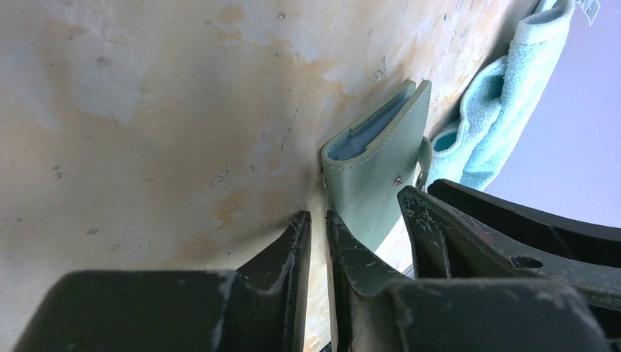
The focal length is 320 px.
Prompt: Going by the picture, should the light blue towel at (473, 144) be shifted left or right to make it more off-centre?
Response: Right

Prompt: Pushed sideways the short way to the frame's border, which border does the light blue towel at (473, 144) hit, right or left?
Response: Right

